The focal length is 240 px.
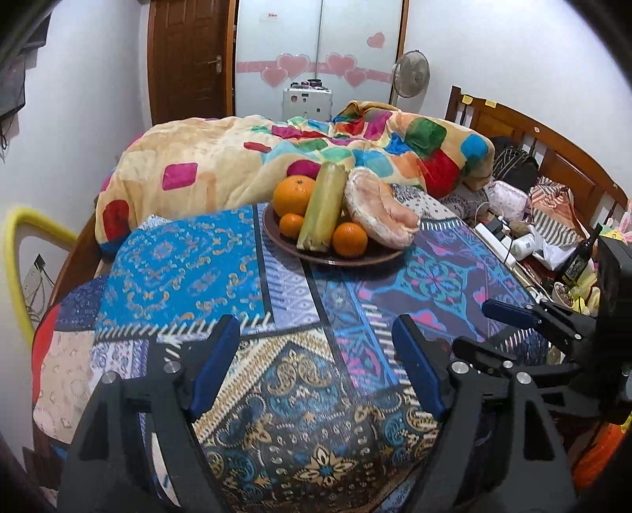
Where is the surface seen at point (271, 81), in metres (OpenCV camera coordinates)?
(-0.375, -1.424, 1.609)

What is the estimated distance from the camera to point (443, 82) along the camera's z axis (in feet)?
4.32

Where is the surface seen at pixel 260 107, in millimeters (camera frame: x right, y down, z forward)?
(-467, -1232, 1730)

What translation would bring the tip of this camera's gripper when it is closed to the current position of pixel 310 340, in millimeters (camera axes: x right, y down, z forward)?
(-5, 36, 61)

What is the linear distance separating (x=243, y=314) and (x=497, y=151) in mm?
1411

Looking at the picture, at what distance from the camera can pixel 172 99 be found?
5.946 ft

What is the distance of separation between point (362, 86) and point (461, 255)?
84.08 inches

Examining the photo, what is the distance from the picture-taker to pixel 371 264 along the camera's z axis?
261 mm

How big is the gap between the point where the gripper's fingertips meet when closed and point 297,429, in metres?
0.08

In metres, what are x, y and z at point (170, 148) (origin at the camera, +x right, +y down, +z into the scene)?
(-0.408, -0.294, 0.539)

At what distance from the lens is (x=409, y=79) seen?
1369 millimetres

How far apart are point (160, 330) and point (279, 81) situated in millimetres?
2087

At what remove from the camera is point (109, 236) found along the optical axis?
0.46 meters

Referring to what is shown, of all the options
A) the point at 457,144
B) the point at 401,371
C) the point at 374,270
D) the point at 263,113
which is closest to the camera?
the point at 401,371

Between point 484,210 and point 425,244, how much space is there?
26.80 inches

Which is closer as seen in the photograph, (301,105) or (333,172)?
(333,172)

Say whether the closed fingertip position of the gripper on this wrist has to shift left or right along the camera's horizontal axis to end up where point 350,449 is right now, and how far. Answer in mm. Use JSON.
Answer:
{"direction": "right", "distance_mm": 23}

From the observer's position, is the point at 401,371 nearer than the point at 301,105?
Yes

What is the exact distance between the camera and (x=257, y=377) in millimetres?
163

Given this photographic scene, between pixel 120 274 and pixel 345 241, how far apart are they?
27.8 centimetres

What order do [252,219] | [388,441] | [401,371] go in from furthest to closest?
[252,219] > [401,371] > [388,441]

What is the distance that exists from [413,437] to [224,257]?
0.26 metres

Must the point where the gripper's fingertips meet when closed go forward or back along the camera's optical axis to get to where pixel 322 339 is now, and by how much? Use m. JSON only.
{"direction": "forward", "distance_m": 0.062}

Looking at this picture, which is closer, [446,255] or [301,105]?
[446,255]

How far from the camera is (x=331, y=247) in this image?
25.6 centimetres

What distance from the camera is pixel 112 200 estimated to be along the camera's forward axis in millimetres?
459

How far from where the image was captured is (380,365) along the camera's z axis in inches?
6.86
